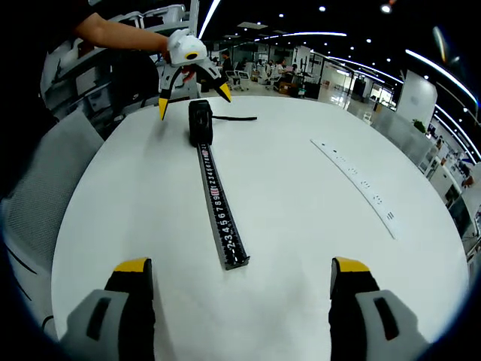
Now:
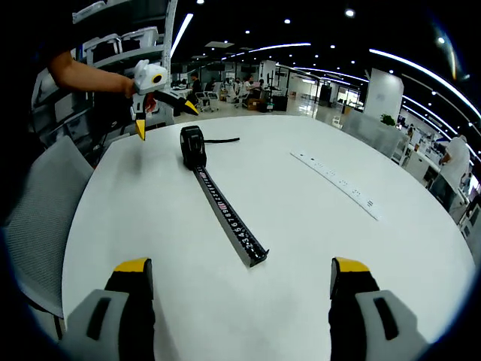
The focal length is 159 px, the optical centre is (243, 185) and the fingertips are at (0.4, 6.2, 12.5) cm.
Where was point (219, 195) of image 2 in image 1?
[216, 178]
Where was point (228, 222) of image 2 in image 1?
[215, 211]
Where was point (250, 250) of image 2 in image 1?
[230, 251]
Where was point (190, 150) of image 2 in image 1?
[195, 125]
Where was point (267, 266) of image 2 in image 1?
[249, 270]
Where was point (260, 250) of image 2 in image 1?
[242, 254]
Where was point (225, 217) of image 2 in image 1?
[214, 206]
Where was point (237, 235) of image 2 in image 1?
[220, 230]
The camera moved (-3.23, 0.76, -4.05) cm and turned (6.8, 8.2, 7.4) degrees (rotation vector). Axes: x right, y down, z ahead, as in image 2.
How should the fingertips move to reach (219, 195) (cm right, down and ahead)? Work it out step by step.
In image 1: (216, 178)
Lens distortion: small
With the camera's turn undone = (216, 178) rotated by (-6.8, -8.2, -7.4) degrees = (192, 202)
Parallax in x = 192 - 219 = -27 px
Pixels from centre = 192 - 243 = -51 px
Depth = (focal length * move right - pixels from centre * move ahead) / parallax = (159 * (-3.23) - (-51) * (-4.05)) / (-27) = (-513.57 - 206.55) / (-27) = -720.12 / (-27) = 26.7 cm
Right of the camera = (x - centre x) * depth / focal length = (219 - 243) * 26.7 / 159 = -4.0 cm
Down from the camera = (y - centre y) * depth / focal length = (195 - 185) * 26.7 / 159 = 1.7 cm
Offset = (right, down, depth) - fingertips = (-4.0, 1.7, 26.7) - (0.4, 6.2, 12.5) = (-4.4, -4.5, 14.2) cm
Between the fingers? no
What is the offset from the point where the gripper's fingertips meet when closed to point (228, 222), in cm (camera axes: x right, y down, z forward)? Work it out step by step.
In image 1: (215, 211)
Lens distortion: small
With the camera's turn undone = (215, 211) rotated by (-6.8, -8.2, -7.4) degrees = (195, 237)
Parallax in x = 195 - 228 = -33 px
Pixels from centre = 195 - 243 = -48 px
Depth = (focal length * move right - pixels from centre * move ahead) / parallax = (159 * (-3.23) - (-48) * (-4.05)) / (-33) = (-513.57 - 194.4) / (-33) = -707.97 / (-33) = 21.5 cm
Right of the camera = (x - centre x) * depth / focal length = (228 - 243) * 21.5 / 159 = -2.0 cm
Down from the camera = (y - centre y) * depth / focal length = (222 - 185) * 21.5 / 159 = 5.0 cm
Offset = (right, down, depth) - fingertips = (-2.0, 5.0, 21.5) - (0.4, 6.2, 12.5) = (-2.4, -1.2, 9.0) cm
Between the fingers? no
